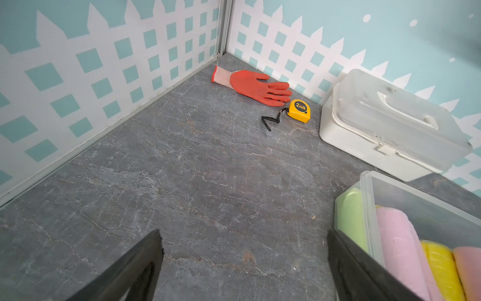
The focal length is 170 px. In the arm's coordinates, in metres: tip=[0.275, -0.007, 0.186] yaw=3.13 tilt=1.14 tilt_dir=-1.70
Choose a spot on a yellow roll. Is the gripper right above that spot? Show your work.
Yellow roll: at (438, 253)
Where the gripper would land: (211, 267)
Error right in the picture ~ 0.355 m
Error up in the picture ~ 0.018 m
Picture right, in the arm's axes = (cos(yaw), sin(yaw)) = (cos(3.13), sin(3.13)) = (-1.000, 0.012)
Picture up, in the arm's axes = (-sin(yaw), cos(yaw)) = (-0.012, -1.000)
Move = error right * picture right + error up * picture up = 0.355 * (-1.000, 0.012) + 0.018 * (-0.012, -1.000) = (-0.355, -0.014) m
Target = tip + move = (0.275, -0.007) + (-0.355, -0.014) = (-0.080, -0.021) m
Distance to move = sqrt((-0.355)**2 + (-0.014)**2) = 0.355 m
Lined up (within 0.02 m)? 0.355 >= 0.02, so no
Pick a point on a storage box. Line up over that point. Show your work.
Storage box: at (403, 134)
Where the gripper would land: (211, 267)
Error right in the picture ~ 0.359 m
Error up in the picture ~ 0.210 m
Picture right, in the arm's axes = (cos(yaw), sin(yaw)) = (cos(3.13), sin(3.13)) = (-1.000, 0.012)
Picture up, in the arm's axes = (-sin(yaw), cos(yaw)) = (-0.012, -1.000)
Move = error right * picture right + error up * picture up = 0.359 * (-1.000, 0.012) + 0.210 * (-0.012, -1.000) = (-0.362, -0.206) m
Target = tip + move = (0.275, -0.007) + (-0.362, -0.206) = (-0.087, -0.213) m
Distance to move = sqrt((-0.362)**2 + (-0.206)**2) = 0.417 m
Lined up to begin with (within 0.02 m)? 0.417 >= 0.02, so no
